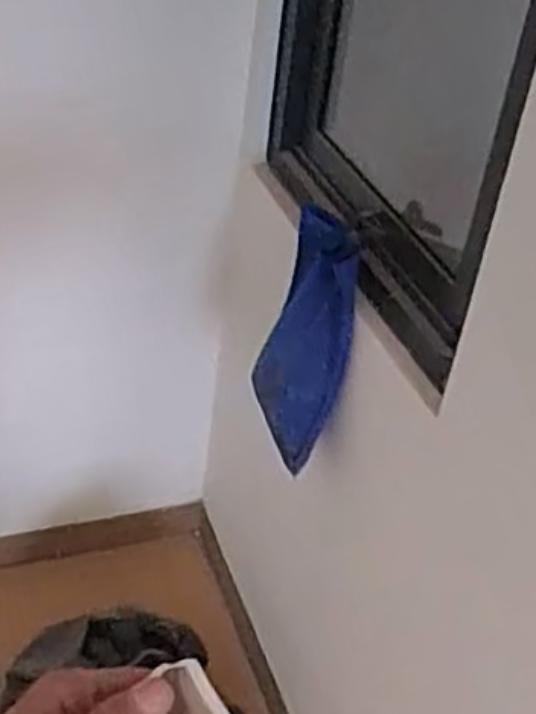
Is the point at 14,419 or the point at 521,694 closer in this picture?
the point at 521,694

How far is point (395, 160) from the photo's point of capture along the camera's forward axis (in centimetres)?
155.7

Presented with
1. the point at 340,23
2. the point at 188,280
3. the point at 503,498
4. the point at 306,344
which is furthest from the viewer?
the point at 188,280

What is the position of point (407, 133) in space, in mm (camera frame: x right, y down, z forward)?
(234, -376, 1541)

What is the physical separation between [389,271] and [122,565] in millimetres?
1088

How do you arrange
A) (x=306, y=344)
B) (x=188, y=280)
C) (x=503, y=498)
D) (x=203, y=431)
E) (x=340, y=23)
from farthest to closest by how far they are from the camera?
(x=203, y=431), (x=188, y=280), (x=340, y=23), (x=306, y=344), (x=503, y=498)

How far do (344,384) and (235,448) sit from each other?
0.733 meters

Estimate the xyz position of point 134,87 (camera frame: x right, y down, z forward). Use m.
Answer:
(-0.193, -0.393, 1.354)

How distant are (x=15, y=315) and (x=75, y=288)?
114mm

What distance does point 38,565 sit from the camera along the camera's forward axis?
193.3 cm

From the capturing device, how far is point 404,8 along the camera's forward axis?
140.4 centimetres

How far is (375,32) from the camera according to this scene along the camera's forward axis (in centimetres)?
140.5

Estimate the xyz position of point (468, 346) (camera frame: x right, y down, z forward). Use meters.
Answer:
(0.220, -0.012, 1.008)

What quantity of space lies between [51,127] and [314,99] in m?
0.405

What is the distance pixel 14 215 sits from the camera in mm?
1514

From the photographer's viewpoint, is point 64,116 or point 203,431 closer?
point 64,116

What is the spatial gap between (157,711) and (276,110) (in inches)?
46.94

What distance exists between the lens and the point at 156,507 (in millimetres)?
2005

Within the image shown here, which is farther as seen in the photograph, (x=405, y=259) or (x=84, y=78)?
(x=84, y=78)

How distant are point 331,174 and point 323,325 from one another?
0.408 meters

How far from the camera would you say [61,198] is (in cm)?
151.5

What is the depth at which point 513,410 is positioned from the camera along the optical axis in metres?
1.020

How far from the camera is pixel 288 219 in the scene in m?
1.611
